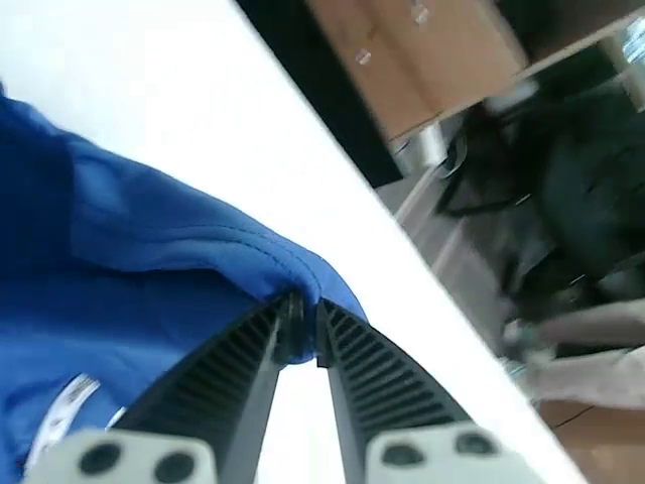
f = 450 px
Q: Which sits closer to the camera, point 383,89 or point 205,145, in this frame?
A: point 205,145
Q: Is it point 490,267 or point 192,81 that's closer to the camera?
A: point 192,81
Q: How much distance separates the camera from point 551,223 (feet)? Number only.
A: 5.1
Q: distance from camera to point 561,57 (feet)? Number only.
A: 3.8
Q: What's the camera depth reading for point 428,173 (feet)? Number only.
A: 5.5
